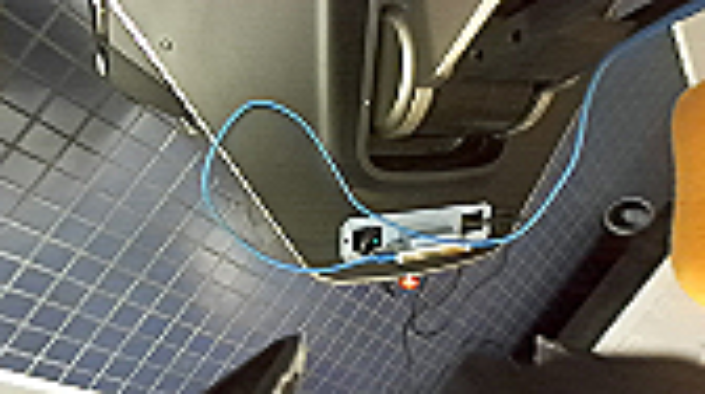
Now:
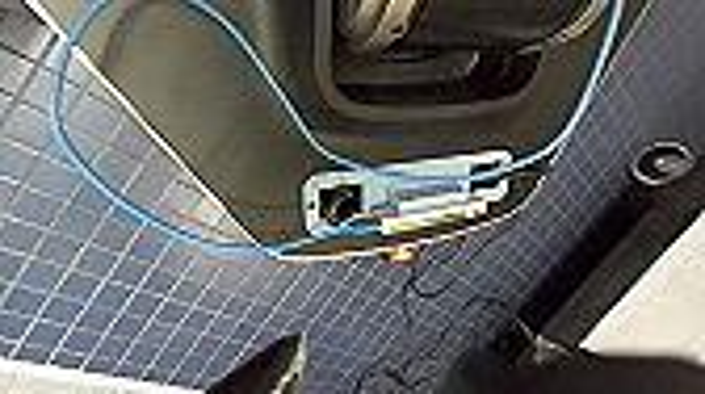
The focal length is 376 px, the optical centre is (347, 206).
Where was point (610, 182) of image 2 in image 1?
[586, 232]
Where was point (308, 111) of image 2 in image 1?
[350, 174]
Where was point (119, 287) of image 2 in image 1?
[159, 317]
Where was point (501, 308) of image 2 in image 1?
[494, 349]
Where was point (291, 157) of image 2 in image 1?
[332, 207]
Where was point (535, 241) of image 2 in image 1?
[522, 285]
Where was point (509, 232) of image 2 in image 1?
[498, 276]
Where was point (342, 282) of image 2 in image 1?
[350, 319]
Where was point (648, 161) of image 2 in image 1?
[617, 213]
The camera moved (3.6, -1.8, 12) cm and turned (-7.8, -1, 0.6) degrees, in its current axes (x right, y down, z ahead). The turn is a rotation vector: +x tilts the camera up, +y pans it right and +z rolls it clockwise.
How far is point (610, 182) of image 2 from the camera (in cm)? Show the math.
Same point in image 1: (586, 232)
Lens distortion: small
Without the rotation = (586, 232) rotated by (7.8, 1, -0.6) degrees = (595, 178)
Disparity in x = 595 - 610 = -15 px
Pixels from centre = 595 - 347 = 248 px
Depth = (focal length * move right - pixels from centre * move ahead) / disparity = (376 * 3.6 - 248 * 12) / (-15) = (1353.6 - 2976) / (-15) = -1622.4 / (-15) = 108.2 cm
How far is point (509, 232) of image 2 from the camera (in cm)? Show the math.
Same point in image 1: (498, 276)
Lens distortion: small
Without the rotation = (498, 276) rotated by (7.8, 1, -0.6) degrees = (504, 223)
Disparity in y = 223 - 232 = -9 px, too small to triangulate
Depth by eye: about 100.8 cm
